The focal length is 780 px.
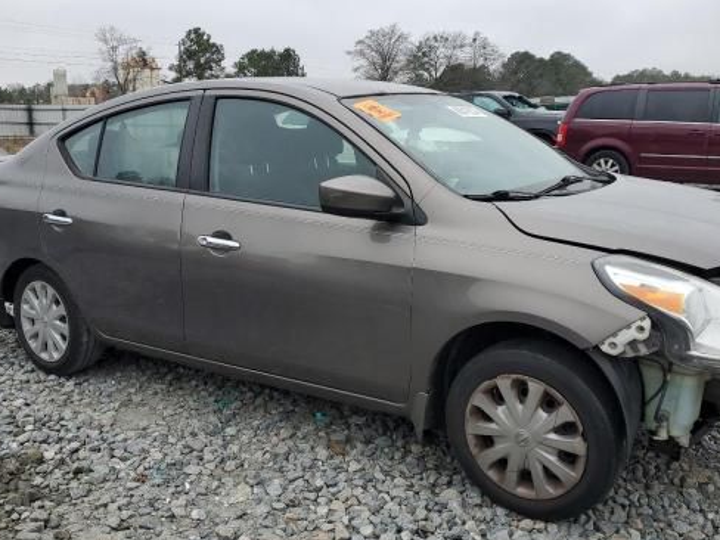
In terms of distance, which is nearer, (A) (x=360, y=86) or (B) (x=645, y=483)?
(B) (x=645, y=483)

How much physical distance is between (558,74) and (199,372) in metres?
48.4

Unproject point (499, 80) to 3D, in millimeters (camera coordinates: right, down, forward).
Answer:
(9040, -12274, 50734)

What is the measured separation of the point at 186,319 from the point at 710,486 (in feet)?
8.05

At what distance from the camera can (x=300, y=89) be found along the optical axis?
362cm

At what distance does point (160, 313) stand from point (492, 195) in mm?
1757

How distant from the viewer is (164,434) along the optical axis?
151 inches

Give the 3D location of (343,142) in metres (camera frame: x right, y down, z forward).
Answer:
(-0.07, -0.55, 3.38)

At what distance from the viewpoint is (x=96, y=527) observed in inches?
120

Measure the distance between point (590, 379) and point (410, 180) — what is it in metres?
1.06

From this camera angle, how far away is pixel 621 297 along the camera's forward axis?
8.70 ft

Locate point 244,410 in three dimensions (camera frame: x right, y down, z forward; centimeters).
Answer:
(-60, 73, 402)

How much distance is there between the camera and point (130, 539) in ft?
9.73

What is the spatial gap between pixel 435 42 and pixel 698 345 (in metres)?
58.8

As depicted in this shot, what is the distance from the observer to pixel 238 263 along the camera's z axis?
3.52m

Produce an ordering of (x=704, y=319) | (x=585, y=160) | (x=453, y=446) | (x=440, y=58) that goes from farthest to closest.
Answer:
1. (x=440, y=58)
2. (x=585, y=160)
3. (x=453, y=446)
4. (x=704, y=319)

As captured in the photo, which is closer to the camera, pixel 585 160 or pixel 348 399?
pixel 348 399

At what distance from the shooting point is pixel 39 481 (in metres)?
3.43

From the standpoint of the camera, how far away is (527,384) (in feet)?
9.39

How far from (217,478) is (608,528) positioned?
164 centimetres

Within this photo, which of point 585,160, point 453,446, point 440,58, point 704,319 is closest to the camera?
point 704,319

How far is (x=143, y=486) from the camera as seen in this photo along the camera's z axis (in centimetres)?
336

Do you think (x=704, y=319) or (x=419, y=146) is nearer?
(x=704, y=319)
